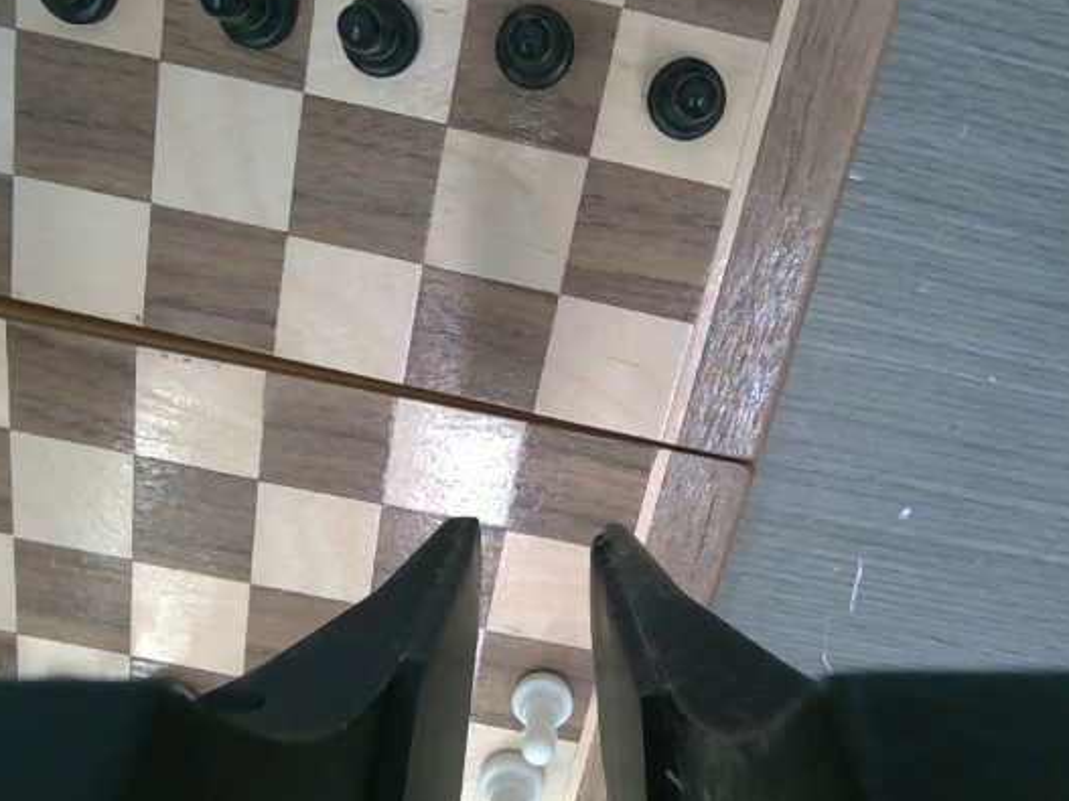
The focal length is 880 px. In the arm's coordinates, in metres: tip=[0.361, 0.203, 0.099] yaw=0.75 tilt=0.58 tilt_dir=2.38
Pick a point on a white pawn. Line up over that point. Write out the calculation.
White pawn: at (542, 704)
Going straight down, the gripper lands at: (543, 437)
Error right in the image ≈ -0.001 m
Error up in the image ≈ -0.071 m
Image right, in the arm's axes = (cos(yaw), sin(yaw)) = (cos(0.75), sin(0.75)) = (0.732, 0.682)
Image up, in the arm's axes = (-sin(yaw), cos(yaw)) = (-0.682, 0.732)
Move = error right · image right + error up · image up = -0.001 · (0.732, 0.682) + (-0.071) · (-0.682, 0.732) = (0.048, -0.053) m
Goal = tip + move = (0.361, 0.203) + (0.048, -0.053) = (0.409, 0.150) m
Length of the move = √(0.048² + (-0.053)²) = 0.072 m
Lined up to begin with (within 0.02 m)? 0.072 ≥ 0.02, so no
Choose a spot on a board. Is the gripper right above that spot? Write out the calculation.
Board: at (441, 230)
Going straight down, the gripper lands at: (543, 437)
Error right in the image ≈ -0.022 m
Error up in the image ≈ 0.048 m
Image right, in the arm's axes = (cos(yaw), sin(yaw)) = (cos(0.75), sin(0.75)) = (0.732, 0.682)
Image up, in the arm's axes = (-sin(yaw), cos(yaw)) = (-0.682, 0.732)
Move = error right · image right + error up · image up = -0.022 · (0.732, 0.682) + 0.048 · (-0.682, 0.732) = (-0.049, 0.020) m
Goal = tip + move = (0.361, 0.203) + (-0.049, 0.020) = (0.312, 0.223) m
Length of the move = √((-0.049)² + 0.020²) = 0.053 m
Lined up (within 0.02 m)? 0.053 ≥ 0.02, so no
